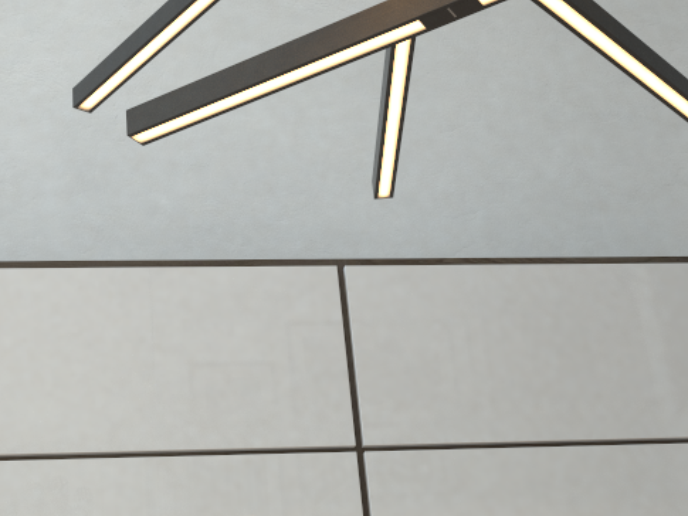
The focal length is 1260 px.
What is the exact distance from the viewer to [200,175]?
3.00m

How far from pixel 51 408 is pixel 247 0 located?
4.41 ft

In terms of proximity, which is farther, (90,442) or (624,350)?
(624,350)

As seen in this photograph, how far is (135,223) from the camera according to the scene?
2.91 meters

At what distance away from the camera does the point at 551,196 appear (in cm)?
317

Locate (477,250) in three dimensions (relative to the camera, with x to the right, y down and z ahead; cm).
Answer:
(32, -2, 306)

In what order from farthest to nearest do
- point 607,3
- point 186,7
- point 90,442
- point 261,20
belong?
point 607,3
point 261,20
point 90,442
point 186,7

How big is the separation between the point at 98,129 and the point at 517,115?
105 cm

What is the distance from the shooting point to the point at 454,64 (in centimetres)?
328

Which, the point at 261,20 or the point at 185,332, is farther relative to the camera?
the point at 261,20

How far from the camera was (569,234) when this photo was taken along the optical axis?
10.3 ft

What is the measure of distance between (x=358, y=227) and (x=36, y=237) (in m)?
0.76

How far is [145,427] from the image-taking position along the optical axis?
92.7 inches

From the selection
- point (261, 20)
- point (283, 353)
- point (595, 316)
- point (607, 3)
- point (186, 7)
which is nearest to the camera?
point (186, 7)

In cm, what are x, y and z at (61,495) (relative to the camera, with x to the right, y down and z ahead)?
(-52, 44, 227)

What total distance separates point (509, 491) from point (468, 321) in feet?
1.16

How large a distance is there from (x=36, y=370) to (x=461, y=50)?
1.50m

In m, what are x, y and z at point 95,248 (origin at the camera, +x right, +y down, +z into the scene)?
(-0.57, -0.02, 2.86)

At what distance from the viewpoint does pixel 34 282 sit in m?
2.43

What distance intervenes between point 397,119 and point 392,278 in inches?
47.1

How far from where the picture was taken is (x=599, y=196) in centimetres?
320

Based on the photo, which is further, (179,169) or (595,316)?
(179,169)

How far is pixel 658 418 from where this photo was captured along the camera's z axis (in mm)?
2582
